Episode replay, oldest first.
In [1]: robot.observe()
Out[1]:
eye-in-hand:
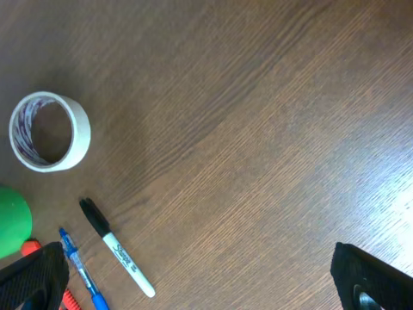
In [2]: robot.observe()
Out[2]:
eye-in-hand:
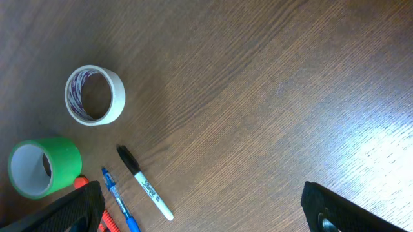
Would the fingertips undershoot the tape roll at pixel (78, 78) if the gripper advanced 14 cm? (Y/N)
Y
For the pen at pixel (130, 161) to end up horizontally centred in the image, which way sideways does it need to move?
right
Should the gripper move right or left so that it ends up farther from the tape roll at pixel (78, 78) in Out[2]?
right
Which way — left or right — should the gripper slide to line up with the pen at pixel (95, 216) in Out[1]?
left
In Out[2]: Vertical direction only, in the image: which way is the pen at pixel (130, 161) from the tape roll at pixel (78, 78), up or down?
down
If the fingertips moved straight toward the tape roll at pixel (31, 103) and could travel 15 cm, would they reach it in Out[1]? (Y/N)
N
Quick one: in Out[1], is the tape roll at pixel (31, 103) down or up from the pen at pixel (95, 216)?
up
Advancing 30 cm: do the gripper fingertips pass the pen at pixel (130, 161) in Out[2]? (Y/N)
Y
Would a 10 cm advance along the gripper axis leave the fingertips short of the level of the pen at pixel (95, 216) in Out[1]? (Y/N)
Y
